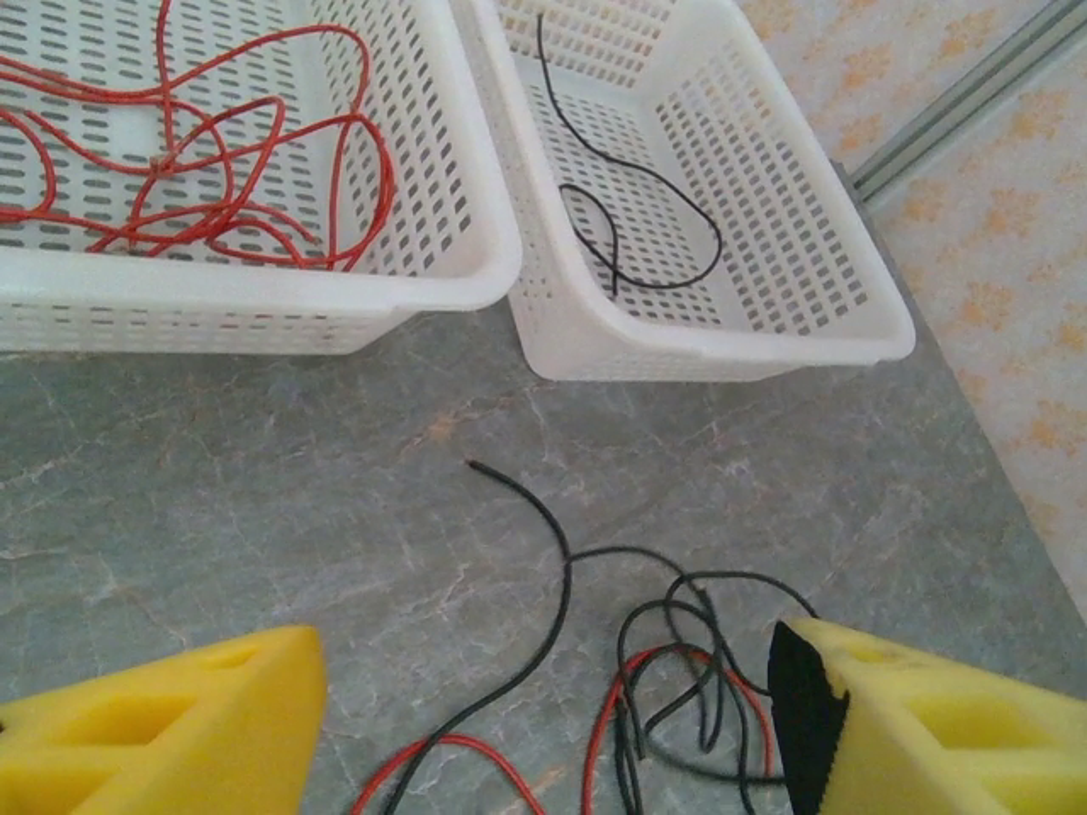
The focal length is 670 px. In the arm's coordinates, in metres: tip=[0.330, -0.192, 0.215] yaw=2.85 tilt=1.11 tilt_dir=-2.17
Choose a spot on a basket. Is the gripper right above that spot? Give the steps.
Basket: at (447, 253)
Where the gripper would land: (264, 763)
Offset right in the picture ≈ 0.021 m
Offset up in the picture ≈ 0.193 m
Picture right, in the arm's axes = (cos(yaw), sin(yaw)) = (cos(2.85), sin(2.85)) = (-0.958, 0.287)
Picture up, in the arm's axes = (-sin(yaw), cos(yaw)) = (-0.287, -0.958)
Move = offset right × picture right + offset up × picture up = 0.021 × (-0.958, 0.287) + 0.193 × (-0.287, -0.958) = (-0.076, -0.179) m
Goal = tip + move = (0.330, -0.192) + (-0.076, -0.179) = (0.254, -0.371) m
Length of the move = √((-0.076)² + (-0.179)²) = 0.194 m
Lined up (within 0.02 m)? 0.194 ≥ 0.02, so no
